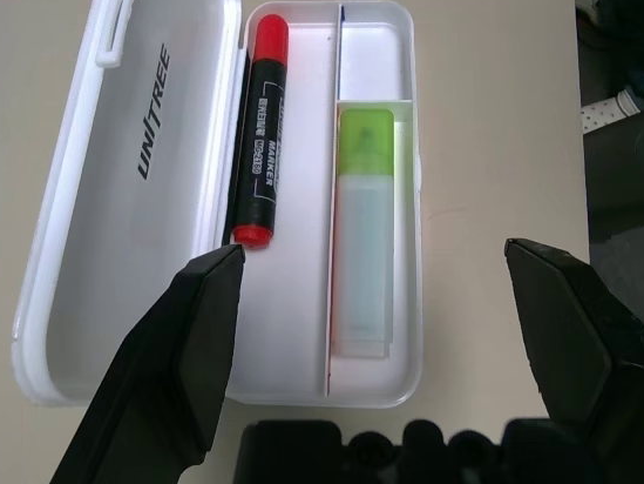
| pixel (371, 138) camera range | 21 centimetres |
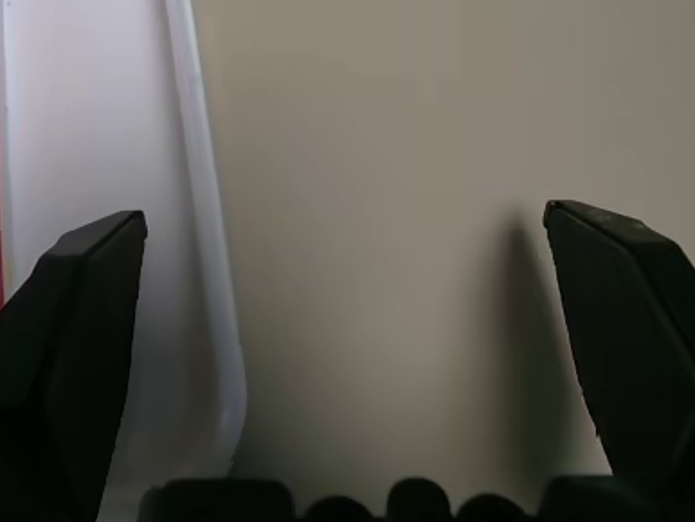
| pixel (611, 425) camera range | 10 centimetres |
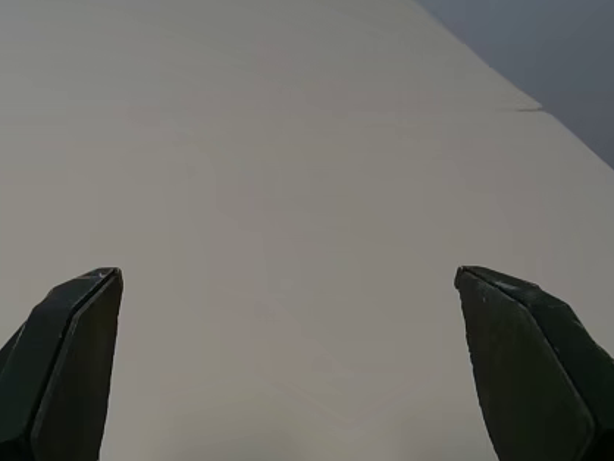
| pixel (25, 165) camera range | 32 centimetres |
